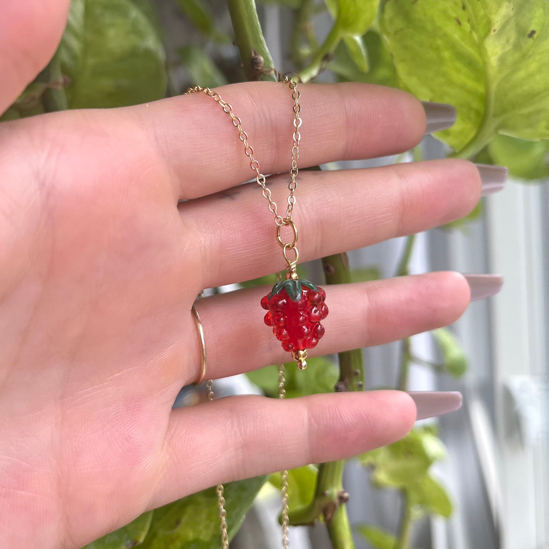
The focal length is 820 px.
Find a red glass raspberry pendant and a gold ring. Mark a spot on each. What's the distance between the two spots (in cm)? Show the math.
Red glass raspberry pendant: pixel (296, 316), depth ≈ 18.8 cm
Gold ring: pixel (202, 345), depth ≈ 19.4 cm
Difference across the image ≈ 2.3 cm
Depth difference = 19.4 - 18.8 = 0.6 cm
Total distance = sqrt(difference across the image^2 + depth difference^2) = sqrt(2.3^2 + 0.6^2) = 2.4 cm
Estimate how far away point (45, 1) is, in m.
0.150
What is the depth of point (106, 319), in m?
0.180
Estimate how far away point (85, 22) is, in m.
0.200
